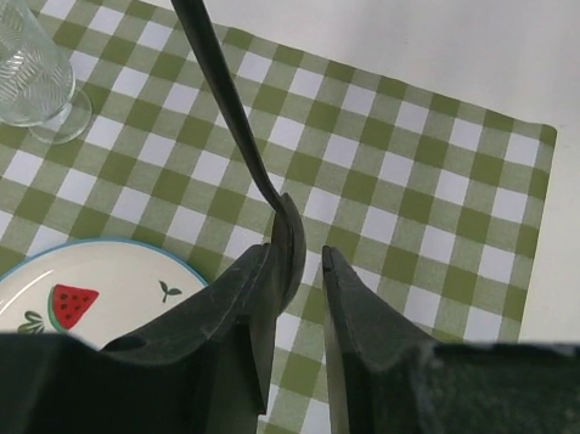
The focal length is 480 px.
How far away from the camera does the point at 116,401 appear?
4.4 cm

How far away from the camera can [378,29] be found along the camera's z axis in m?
0.423

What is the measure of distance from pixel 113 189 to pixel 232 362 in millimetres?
333

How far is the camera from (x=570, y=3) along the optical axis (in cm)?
42.9

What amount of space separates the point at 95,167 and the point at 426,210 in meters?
0.268

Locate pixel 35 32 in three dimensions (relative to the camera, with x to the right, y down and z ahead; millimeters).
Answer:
(-163, -119, 307)

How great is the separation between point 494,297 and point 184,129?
28.1 cm

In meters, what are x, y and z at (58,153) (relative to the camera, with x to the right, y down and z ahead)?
(-0.188, -0.052, 0.393)

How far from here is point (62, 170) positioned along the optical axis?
38.9cm

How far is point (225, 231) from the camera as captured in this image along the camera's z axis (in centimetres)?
37.4

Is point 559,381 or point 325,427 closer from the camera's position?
point 559,381

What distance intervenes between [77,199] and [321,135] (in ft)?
0.663

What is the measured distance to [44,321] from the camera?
35.0cm

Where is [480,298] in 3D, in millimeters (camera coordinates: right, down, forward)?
(146, 62, 357)

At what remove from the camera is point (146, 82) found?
0.410 meters

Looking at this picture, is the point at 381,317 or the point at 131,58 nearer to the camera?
the point at 381,317

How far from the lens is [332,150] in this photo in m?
0.391

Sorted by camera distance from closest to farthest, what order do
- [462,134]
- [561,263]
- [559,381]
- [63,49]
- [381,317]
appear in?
[559,381] → [381,317] → [561,263] → [462,134] → [63,49]

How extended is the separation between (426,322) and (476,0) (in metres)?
0.302

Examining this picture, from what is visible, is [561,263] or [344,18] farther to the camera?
[344,18]

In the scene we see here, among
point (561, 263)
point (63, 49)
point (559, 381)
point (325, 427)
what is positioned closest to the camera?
point (559, 381)

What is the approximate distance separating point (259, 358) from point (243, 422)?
0.019 m

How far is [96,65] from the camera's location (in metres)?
0.415
